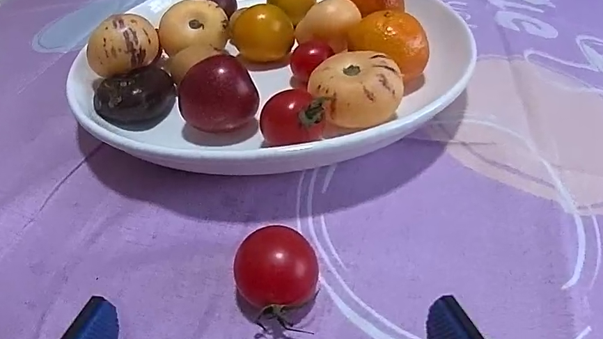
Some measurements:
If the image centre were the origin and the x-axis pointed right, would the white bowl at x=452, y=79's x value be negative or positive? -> positive
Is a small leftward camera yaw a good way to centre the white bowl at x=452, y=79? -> no
